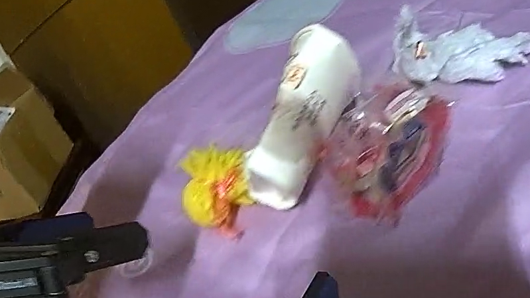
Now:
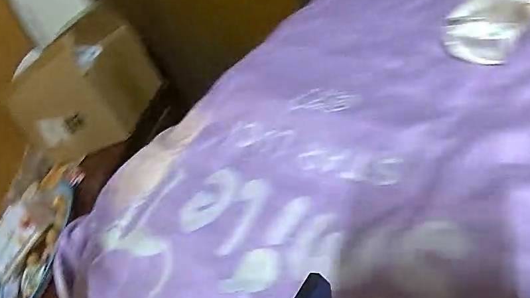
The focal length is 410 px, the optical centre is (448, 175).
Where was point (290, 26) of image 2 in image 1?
[143, 117]
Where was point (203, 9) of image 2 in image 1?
[106, 67]
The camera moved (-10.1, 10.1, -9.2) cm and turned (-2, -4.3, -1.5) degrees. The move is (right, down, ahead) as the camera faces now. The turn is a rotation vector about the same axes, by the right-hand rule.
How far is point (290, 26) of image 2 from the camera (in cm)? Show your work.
In image 1: (143, 117)
Lens distortion: too large to triangulate
Estimated depth ~ 45.5 cm
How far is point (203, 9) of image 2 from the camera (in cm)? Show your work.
In image 1: (106, 67)
Lens distortion: too large to triangulate
Estimated depth ~ 69.6 cm
